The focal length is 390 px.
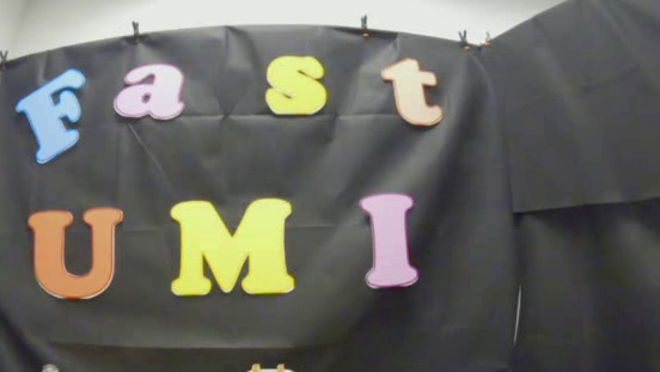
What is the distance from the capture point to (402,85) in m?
1.42

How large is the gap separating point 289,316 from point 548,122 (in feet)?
3.68

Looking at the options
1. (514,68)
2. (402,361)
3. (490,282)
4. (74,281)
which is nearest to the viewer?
(74,281)

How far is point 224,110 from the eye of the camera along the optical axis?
122.3 cm

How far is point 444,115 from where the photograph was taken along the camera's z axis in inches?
55.31

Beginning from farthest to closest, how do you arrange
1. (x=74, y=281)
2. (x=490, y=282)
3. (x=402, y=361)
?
(x=490, y=282) > (x=402, y=361) > (x=74, y=281)

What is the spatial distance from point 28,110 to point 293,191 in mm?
952

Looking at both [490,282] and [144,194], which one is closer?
[144,194]

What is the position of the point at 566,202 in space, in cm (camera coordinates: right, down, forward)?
(74.9, 0.8, 105.3)

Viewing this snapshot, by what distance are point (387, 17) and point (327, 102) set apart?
0.66m

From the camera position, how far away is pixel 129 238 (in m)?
1.02

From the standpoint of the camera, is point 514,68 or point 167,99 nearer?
point 167,99

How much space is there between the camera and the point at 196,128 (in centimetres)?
117.5

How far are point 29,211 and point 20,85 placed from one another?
1.774 feet

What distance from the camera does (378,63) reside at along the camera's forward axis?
1.45 m

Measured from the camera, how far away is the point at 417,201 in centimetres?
124.2

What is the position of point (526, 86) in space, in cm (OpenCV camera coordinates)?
(74.6, -45.3, 126.9)

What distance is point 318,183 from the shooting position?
1.22 metres

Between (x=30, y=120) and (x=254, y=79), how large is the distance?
2.545ft

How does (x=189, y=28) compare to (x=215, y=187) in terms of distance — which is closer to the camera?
(x=215, y=187)

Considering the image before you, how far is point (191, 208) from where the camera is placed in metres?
1.10

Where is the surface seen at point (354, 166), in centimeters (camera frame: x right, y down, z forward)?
(8.2, -7.2, 126.3)

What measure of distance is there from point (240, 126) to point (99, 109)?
47.7 cm
